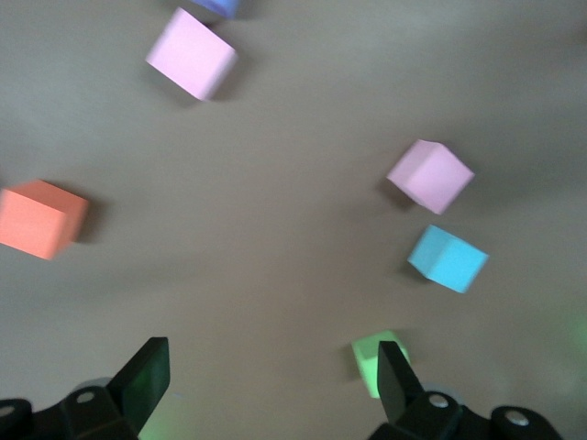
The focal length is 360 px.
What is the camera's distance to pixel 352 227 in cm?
48.9

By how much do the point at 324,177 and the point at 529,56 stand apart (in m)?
0.30

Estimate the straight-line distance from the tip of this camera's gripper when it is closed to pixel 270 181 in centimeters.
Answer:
31.8

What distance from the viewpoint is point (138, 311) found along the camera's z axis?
0.49 m

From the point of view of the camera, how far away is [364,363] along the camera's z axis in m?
0.49

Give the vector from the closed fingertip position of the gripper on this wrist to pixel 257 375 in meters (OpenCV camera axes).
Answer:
(-0.050, 0.171, 0.380)

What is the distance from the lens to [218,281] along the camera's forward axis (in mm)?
493

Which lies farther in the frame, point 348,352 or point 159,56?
point 348,352

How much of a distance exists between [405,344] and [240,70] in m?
0.46

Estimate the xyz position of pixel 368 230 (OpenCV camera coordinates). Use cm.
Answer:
(9.9, 0.9, 49.3)

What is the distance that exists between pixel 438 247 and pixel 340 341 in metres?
0.21

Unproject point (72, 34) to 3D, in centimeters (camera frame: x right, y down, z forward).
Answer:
(-24.5, -20.8, 38.7)

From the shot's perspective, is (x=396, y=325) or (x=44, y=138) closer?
(x=44, y=138)

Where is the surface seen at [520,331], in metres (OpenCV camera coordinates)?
(0.365, 0.175, 0.574)

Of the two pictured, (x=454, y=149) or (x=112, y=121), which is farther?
(x=454, y=149)

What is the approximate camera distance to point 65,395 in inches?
20.58

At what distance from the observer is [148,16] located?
38.9 centimetres

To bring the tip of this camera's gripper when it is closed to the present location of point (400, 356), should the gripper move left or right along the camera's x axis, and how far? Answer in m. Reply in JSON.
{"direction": "right", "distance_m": 0.050}

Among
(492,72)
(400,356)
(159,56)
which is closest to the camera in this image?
(400,356)

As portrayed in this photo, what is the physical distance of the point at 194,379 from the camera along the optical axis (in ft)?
1.76

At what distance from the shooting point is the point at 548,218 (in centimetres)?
51.8

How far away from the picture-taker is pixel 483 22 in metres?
0.43

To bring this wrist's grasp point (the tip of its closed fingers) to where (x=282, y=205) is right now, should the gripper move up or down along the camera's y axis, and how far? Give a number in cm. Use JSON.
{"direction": "up", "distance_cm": 8.6}

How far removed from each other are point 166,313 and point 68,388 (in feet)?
0.64

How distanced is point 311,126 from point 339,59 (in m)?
0.09

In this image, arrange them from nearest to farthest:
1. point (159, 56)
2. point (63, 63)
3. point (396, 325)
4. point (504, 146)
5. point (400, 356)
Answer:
point (400, 356)
point (159, 56)
point (63, 63)
point (504, 146)
point (396, 325)
